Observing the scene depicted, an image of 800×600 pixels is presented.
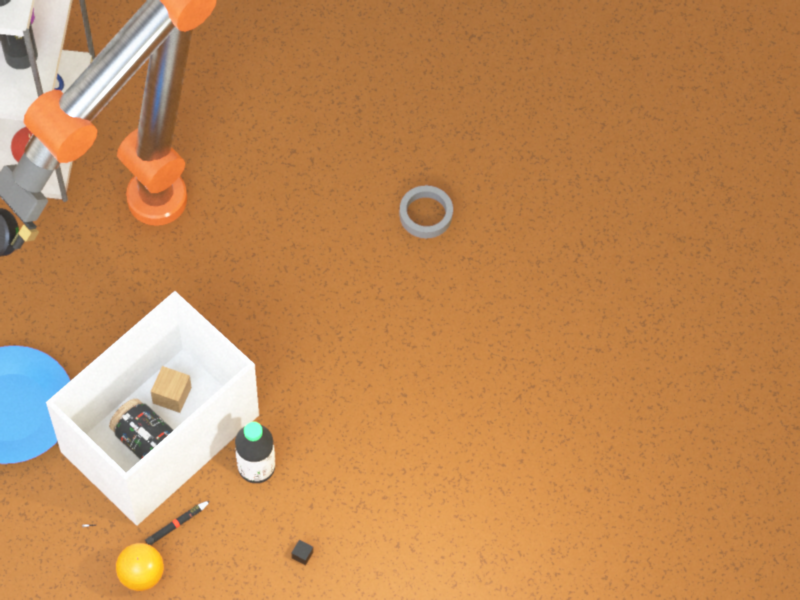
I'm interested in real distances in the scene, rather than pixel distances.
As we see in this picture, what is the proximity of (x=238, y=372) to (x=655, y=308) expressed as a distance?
31.59 inches

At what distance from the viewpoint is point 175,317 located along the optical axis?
4.02 meters

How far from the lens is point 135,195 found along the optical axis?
4.25 m

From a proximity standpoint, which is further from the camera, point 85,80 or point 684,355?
point 684,355

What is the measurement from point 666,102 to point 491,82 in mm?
344

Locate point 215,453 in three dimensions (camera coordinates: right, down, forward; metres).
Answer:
(-0.331, 0.276, 4.056)

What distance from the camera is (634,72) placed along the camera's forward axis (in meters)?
4.44

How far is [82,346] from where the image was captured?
414.9 cm

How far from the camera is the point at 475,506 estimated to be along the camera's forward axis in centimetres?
402.5

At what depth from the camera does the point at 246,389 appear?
3953mm

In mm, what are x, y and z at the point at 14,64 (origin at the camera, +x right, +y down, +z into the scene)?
(-691, -422, 4048)

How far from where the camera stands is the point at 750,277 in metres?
4.24

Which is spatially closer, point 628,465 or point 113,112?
point 628,465

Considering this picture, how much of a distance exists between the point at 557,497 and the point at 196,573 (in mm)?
655

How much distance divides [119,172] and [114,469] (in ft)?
2.40

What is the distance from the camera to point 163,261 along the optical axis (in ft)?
13.88
